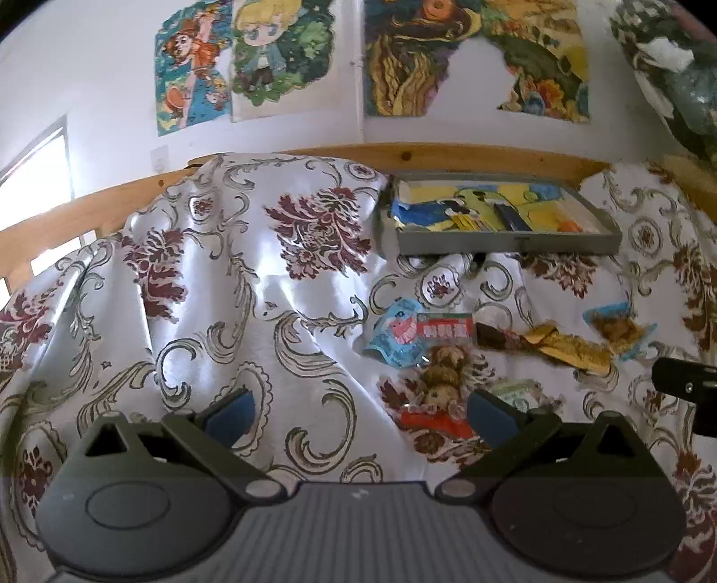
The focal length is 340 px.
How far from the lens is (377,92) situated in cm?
60.0

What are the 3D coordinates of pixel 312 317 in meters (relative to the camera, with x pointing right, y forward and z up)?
(-0.051, 0.347, -0.006)

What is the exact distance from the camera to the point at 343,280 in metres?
0.399

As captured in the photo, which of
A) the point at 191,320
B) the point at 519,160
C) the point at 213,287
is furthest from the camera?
the point at 519,160

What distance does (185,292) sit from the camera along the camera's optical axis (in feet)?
1.046

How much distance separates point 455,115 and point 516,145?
0.496 feet

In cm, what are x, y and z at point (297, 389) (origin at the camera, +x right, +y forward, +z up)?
(-4.8, 24.4, -5.9)

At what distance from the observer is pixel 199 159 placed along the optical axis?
623 millimetres

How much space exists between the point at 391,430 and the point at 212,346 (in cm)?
18.8

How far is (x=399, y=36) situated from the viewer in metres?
0.530

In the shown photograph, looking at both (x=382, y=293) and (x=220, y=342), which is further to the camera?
(x=382, y=293)

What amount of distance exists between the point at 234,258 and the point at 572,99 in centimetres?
77.9

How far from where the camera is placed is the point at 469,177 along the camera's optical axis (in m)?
0.597

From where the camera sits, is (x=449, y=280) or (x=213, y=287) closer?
(x=213, y=287)

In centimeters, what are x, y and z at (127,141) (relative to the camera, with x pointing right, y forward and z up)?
(-68.3, 69.4, 49.5)

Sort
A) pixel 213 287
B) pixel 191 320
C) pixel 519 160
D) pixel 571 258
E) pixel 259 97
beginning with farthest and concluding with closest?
pixel 259 97 > pixel 519 160 > pixel 571 258 > pixel 213 287 > pixel 191 320

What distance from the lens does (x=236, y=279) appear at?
13.01 inches

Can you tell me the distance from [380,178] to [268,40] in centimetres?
46.0

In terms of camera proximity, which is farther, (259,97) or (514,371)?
(259,97)

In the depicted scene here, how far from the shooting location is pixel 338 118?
0.637m

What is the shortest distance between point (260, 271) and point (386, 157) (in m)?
0.407

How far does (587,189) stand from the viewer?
494mm

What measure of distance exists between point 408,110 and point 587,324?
21.71 inches
